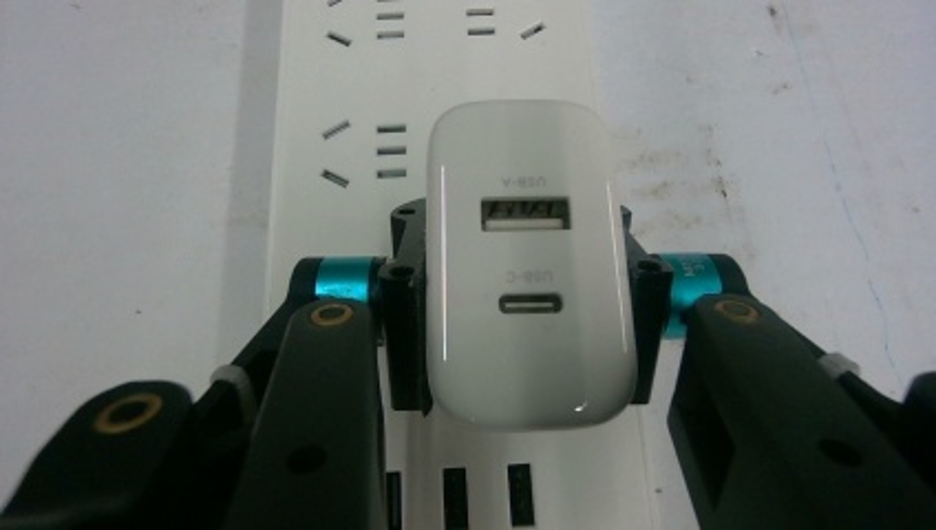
Is the glossy white plug adapter skinnier than 8 centimeters? Answer yes or no.
yes
From the camera's point of view, does the white power strip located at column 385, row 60 need to move closer or farther to get to the glossy white plug adapter?
closer
Which horizontal direction in the frame leads the white power strip to the glossy white plug adapter?
right
which way does the glossy white plug adapter move in the image to get to the white power strip, up or down?
up
